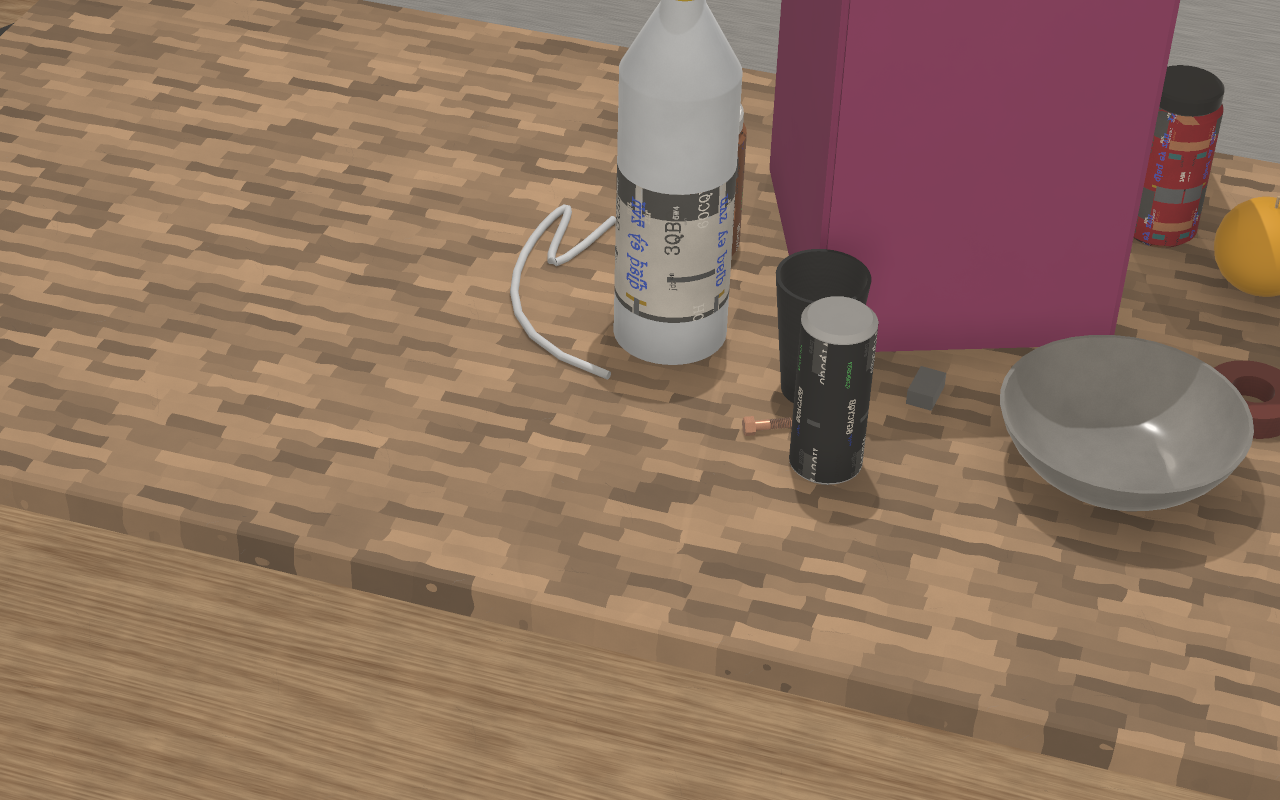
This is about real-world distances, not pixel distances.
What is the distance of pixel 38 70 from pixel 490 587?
79.5 cm

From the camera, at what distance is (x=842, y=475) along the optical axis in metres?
1.590

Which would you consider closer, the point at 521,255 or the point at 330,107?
the point at 521,255

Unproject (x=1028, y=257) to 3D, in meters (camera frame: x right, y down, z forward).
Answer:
(0.291, -0.107, 1.676)

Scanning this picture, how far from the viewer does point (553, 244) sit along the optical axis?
181.2 centimetres

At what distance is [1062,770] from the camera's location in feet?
8.543

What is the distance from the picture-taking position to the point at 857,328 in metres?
1.521

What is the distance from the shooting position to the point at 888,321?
1.704 metres

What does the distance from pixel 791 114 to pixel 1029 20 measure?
0.914 ft

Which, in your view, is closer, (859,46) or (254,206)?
(859,46)

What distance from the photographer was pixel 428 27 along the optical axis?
2094mm

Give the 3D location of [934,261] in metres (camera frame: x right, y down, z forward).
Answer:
(0.220, -0.104, 1.672)

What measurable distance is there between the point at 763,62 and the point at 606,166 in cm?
50.3

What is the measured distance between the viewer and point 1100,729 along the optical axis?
142.1cm

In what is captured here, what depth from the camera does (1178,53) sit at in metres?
2.217

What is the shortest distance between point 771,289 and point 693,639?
399mm

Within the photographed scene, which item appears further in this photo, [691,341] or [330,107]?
[330,107]
